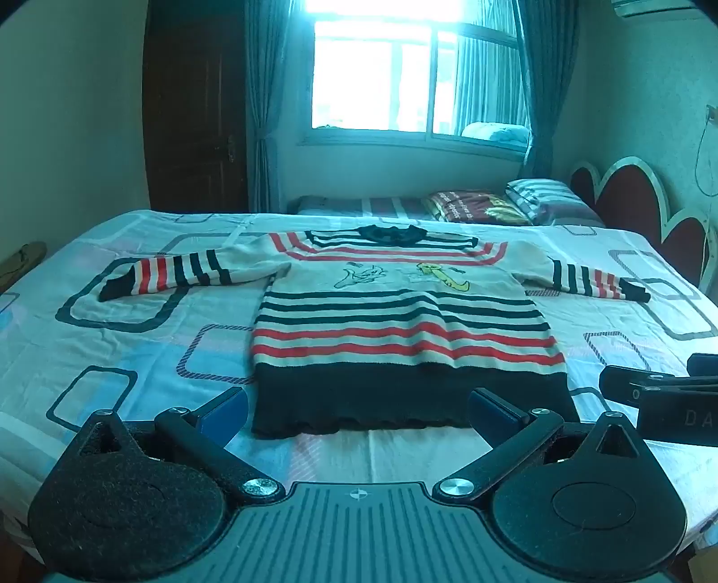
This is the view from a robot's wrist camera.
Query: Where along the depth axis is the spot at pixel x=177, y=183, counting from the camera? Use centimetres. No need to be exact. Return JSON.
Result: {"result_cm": 207}
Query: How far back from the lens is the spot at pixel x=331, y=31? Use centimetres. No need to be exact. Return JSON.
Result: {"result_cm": 165}
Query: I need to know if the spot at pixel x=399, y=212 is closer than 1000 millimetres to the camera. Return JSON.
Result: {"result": false}
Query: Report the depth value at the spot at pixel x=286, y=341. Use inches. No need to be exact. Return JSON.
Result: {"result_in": 17}
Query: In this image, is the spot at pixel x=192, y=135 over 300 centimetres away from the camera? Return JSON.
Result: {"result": false}
